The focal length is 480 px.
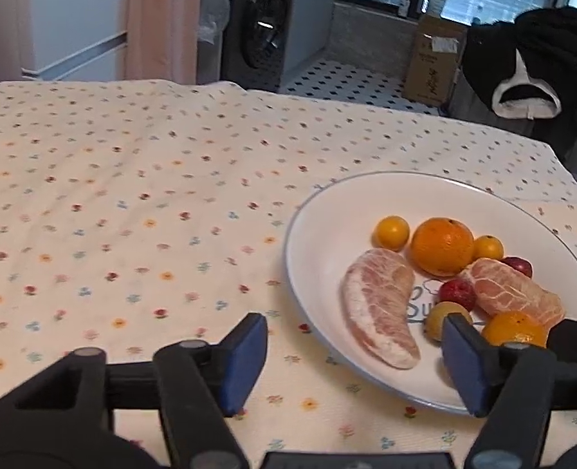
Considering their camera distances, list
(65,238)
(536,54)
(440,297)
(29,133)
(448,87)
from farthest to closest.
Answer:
(448,87) → (536,54) → (29,133) → (65,238) → (440,297)

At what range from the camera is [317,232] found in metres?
0.305

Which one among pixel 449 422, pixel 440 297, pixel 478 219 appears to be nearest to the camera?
pixel 449 422

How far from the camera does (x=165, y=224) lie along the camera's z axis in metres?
0.332

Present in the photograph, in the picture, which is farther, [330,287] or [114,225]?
[114,225]

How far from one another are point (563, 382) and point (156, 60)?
1290 mm

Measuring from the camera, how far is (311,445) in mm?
219

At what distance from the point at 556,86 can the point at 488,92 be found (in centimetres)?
17.7

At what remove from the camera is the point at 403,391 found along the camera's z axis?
210 millimetres

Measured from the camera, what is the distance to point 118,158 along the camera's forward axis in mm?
393

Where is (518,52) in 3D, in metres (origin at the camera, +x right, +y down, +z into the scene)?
(0.563, -0.454, 1.035)

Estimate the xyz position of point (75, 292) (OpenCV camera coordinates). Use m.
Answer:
(-0.133, 0.037, 0.277)

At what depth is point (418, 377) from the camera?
0.250 metres

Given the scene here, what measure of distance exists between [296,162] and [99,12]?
0.866m

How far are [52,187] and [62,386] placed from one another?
1.001 ft

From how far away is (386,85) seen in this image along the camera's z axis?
8.417 feet

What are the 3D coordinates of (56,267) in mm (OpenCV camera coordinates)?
(-153, 23, 289)

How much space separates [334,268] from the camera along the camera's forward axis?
0.998 ft

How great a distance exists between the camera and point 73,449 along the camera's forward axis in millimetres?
62

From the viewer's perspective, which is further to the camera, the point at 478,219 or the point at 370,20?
the point at 370,20

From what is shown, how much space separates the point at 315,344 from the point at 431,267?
9.7 centimetres

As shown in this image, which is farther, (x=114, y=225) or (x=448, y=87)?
(x=448, y=87)

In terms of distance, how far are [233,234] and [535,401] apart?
27.5 cm
